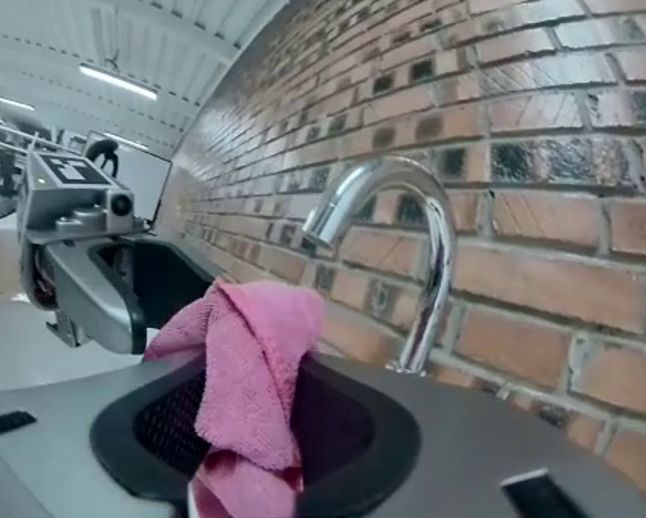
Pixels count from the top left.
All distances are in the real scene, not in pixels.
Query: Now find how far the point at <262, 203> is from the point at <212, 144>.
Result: About 0.99 metres
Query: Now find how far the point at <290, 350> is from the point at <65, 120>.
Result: About 5.73 metres
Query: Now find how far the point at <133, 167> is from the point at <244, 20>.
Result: About 2.24 metres
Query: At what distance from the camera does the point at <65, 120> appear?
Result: About 2.12 metres
